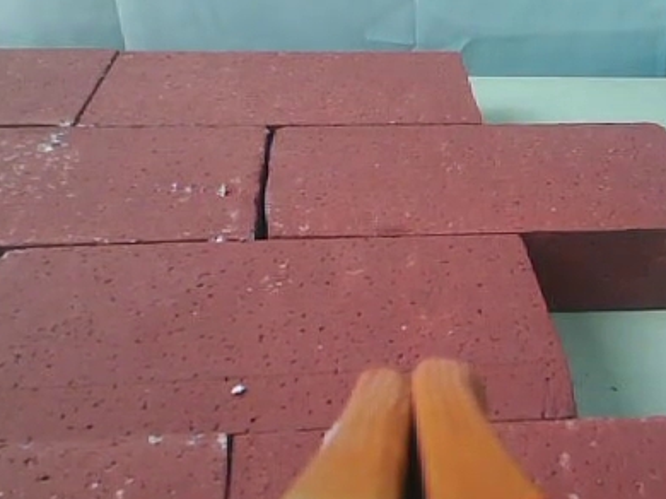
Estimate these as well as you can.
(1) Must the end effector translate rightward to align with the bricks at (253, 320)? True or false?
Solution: false
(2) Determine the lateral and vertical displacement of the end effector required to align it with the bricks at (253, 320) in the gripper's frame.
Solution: 6.5 cm left, 9.2 cm down
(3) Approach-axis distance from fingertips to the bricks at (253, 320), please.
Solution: approximately 20.5 cm
